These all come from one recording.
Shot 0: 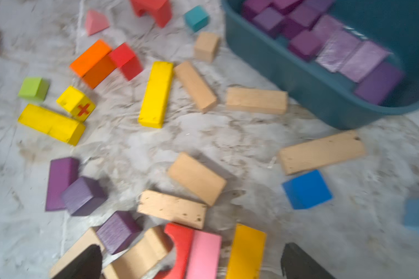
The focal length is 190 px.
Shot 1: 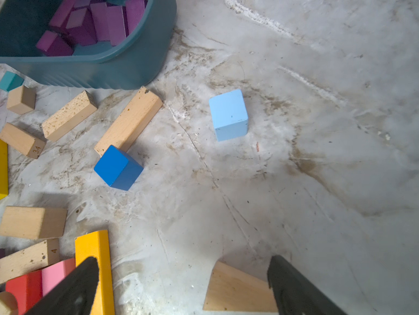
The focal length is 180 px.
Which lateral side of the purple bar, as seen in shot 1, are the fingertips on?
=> Right
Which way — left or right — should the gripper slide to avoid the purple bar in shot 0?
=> Right
